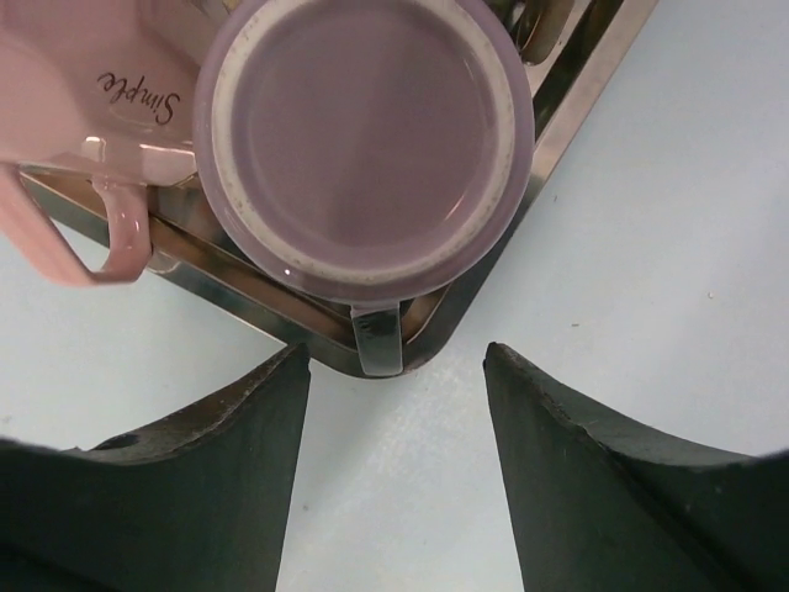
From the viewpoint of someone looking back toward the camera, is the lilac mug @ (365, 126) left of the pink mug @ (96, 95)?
Yes.
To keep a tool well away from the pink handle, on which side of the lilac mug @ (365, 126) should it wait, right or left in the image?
Right.
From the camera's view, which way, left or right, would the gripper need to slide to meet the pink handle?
Left.
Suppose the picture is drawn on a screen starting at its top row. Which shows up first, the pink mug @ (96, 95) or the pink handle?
The pink mug.
